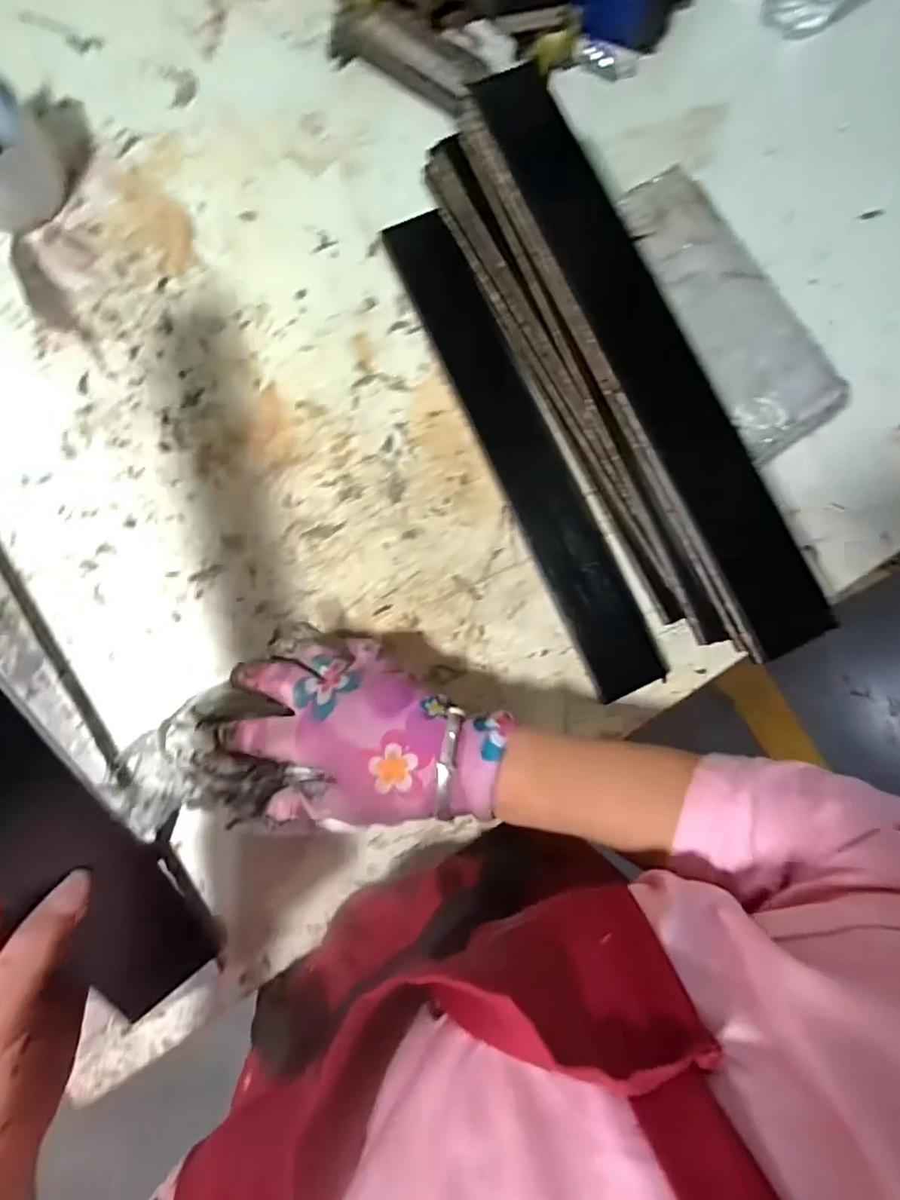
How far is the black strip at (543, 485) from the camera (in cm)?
44.7
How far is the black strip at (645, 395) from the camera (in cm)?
36.5
